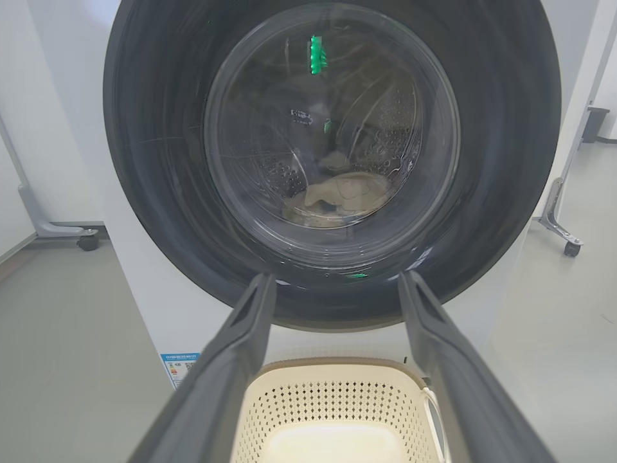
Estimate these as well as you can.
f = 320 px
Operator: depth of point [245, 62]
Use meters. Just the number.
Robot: 0.336
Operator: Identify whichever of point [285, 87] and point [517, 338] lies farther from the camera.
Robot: point [517, 338]
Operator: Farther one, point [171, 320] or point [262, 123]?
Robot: point [171, 320]
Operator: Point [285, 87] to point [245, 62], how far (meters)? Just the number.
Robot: 0.051
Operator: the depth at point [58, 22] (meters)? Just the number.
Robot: 0.292
